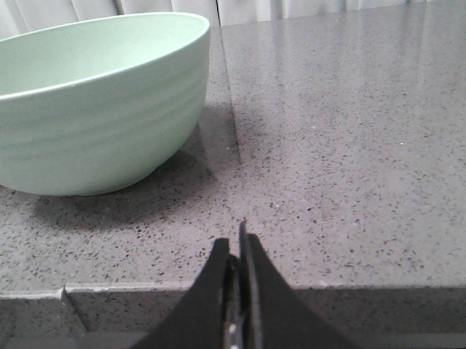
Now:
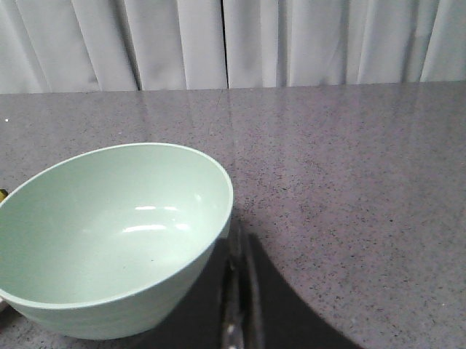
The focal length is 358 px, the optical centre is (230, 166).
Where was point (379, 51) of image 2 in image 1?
out of view
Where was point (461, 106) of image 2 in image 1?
out of view
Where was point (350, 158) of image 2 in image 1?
[354, 57]
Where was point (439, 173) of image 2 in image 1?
[456, 57]
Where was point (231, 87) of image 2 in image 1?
[223, 24]
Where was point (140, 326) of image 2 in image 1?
[96, 159]
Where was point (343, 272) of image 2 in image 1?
[350, 137]
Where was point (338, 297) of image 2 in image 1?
[345, 157]
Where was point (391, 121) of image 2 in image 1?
[398, 28]
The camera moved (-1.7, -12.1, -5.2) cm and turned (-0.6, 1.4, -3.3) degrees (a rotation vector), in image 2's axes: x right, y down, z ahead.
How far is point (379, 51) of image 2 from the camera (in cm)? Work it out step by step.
In image 1: out of view, so can't triangulate
Estimated depth ≈ 69.3 cm
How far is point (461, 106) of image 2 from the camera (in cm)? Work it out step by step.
In image 1: out of view, so can't triangulate
Estimated depth ≈ 62.0 cm
